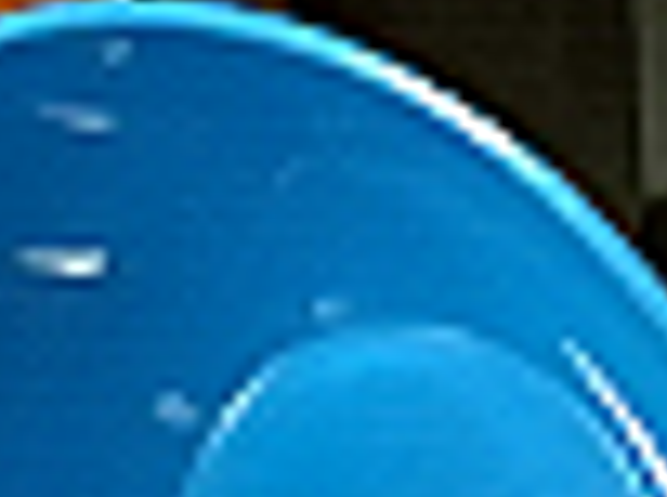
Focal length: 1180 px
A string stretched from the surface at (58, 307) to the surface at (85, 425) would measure 0.02 metres.
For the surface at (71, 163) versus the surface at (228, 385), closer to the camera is the surface at (71, 163).
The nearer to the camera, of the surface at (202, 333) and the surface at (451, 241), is the surface at (451, 241).
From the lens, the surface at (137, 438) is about 0.20 metres away.
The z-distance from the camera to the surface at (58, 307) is 0.19 metres.
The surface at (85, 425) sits 0.19 metres from the camera.
